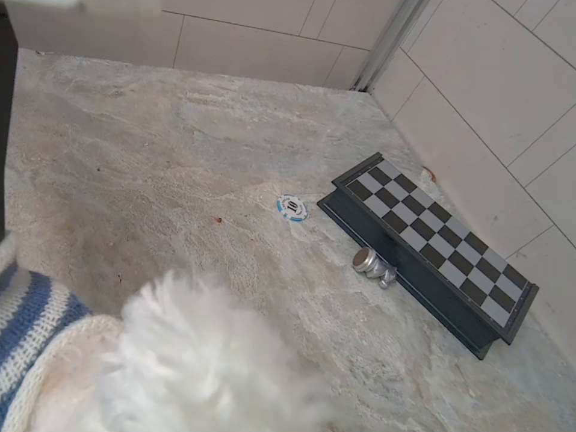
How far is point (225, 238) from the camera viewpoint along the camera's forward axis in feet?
1.469

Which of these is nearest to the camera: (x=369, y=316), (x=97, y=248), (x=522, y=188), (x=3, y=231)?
(x=3, y=231)

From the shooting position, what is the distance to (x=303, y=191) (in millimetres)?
562

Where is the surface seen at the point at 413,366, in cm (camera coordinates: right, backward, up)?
(12.4, -45.4, -14.8)

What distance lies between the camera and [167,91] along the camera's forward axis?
577mm

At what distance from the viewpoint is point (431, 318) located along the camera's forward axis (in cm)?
51.5

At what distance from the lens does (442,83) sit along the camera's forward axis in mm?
760

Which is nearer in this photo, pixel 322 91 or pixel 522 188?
pixel 522 188

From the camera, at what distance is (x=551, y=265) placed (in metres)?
0.622

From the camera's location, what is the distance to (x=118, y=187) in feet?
1.388

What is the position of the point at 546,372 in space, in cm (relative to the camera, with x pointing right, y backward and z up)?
(28.8, -54.2, -17.3)

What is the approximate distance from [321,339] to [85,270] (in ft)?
0.794

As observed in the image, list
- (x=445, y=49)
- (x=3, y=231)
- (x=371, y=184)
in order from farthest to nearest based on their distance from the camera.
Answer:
(x=445, y=49)
(x=371, y=184)
(x=3, y=231)

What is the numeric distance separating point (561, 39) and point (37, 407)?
0.708 meters

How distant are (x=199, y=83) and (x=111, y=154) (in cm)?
22.0

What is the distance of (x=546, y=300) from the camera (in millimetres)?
622

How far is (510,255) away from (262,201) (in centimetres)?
37.2

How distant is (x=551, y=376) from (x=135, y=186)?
52.2cm

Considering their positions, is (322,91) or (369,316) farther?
(322,91)

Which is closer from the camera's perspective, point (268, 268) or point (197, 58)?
point (268, 268)

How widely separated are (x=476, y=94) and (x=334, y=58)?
249 mm

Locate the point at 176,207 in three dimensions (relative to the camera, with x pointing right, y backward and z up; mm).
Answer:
(-127, -443, 8)

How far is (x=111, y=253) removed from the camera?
0.368 meters
